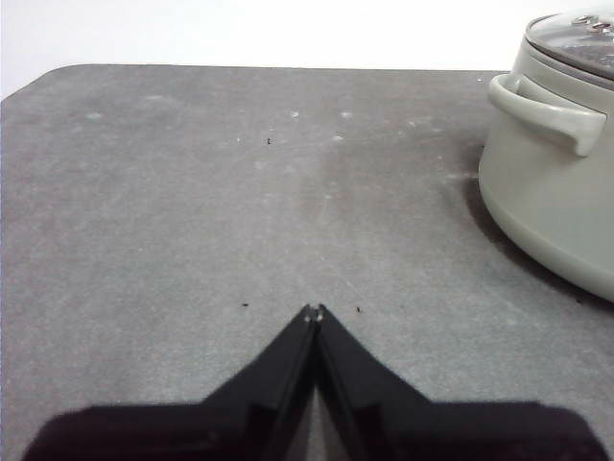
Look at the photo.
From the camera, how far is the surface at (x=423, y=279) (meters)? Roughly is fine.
0.30m.

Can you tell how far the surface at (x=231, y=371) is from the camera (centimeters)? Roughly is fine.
24cm.

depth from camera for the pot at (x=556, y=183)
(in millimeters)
262mm.

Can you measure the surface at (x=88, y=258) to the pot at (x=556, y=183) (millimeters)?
311mm.

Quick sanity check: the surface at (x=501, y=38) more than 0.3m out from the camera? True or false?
True.

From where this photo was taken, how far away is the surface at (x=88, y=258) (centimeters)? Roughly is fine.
31cm.

